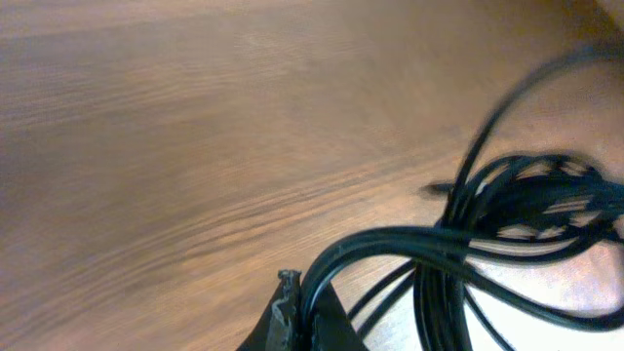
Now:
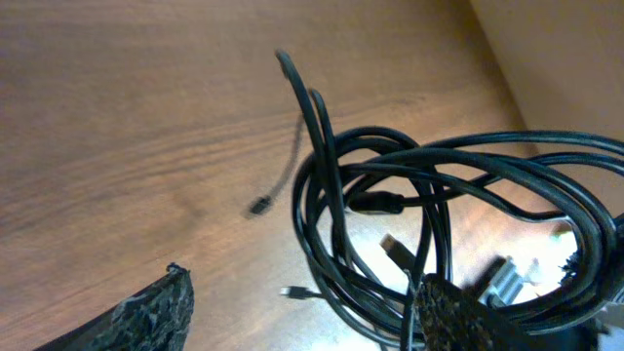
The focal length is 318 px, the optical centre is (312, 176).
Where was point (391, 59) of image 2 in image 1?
[477, 85]
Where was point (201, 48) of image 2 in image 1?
[245, 112]
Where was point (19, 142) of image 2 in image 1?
[67, 234]
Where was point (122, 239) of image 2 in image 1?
[154, 334]
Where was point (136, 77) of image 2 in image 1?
[178, 153]
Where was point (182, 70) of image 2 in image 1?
[225, 138]
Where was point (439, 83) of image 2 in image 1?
[550, 103]
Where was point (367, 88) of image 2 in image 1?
[446, 125]
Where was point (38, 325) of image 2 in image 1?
out of view
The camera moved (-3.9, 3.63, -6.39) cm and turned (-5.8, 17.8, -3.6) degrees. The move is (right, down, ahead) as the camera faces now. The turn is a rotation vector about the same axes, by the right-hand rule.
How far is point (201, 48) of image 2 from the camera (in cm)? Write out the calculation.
In image 1: (245, 112)
Lens distortion: small
Corrected for the turn = (245, 112) rotated by (5.8, -17.8, 3.6) degrees = (133, 59)
Shift in x = 133 - 201 = -68 px
Pixels from centre = 133 - 312 = -179 px
Depth = (focal length * move right - pixels from centre * move ahead) / shift = (318 * (-3.9) - (-179) * (-6.39)) / (-68) = (-1240.2 - 1143.81) / (-68) = -2384.01 / (-68) = 35.1 cm
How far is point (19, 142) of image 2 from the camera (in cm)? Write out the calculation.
In image 1: (67, 234)
Lens distortion: small
Corrected for the turn = (67, 234) rotated by (5.8, -17.8, 3.6) degrees = (-147, 192)
Shift in x = -147 - 19 = -166 px
Pixels from centre = -147 - 312 = -459 px
Depth = (focal length * move right - pixels from centre * move ahead) / shift = (318 * (-3.9) - (-459) * (-6.39)) / (-166) = (-1240.2 - 2933.01) / (-166) = -4173.21 / (-166) = 25.1 cm
